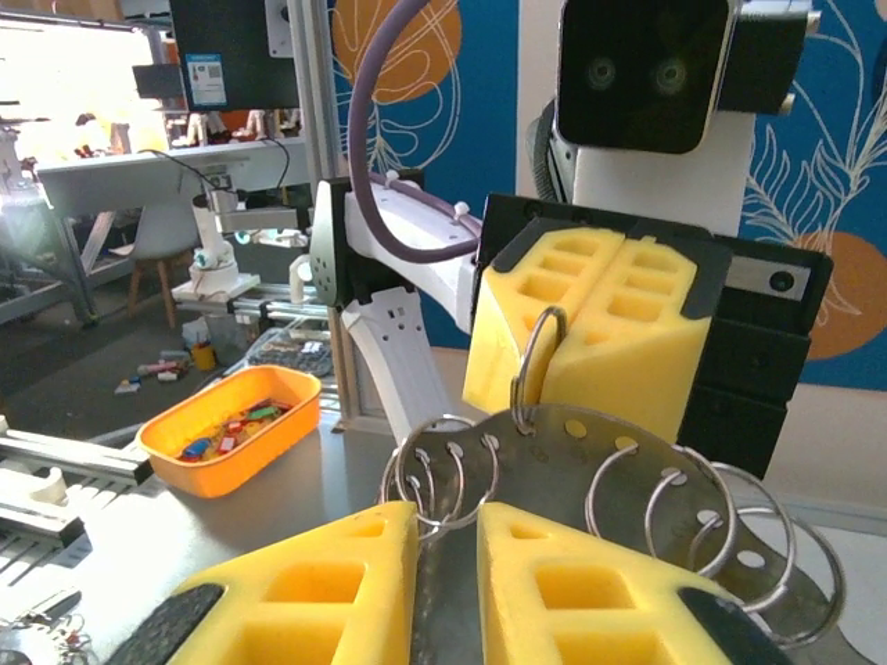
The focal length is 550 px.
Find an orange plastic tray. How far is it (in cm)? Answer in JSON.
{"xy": [209, 473], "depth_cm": 66.7}
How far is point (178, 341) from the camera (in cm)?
304.0
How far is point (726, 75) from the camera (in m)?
0.139
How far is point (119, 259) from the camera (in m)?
3.463
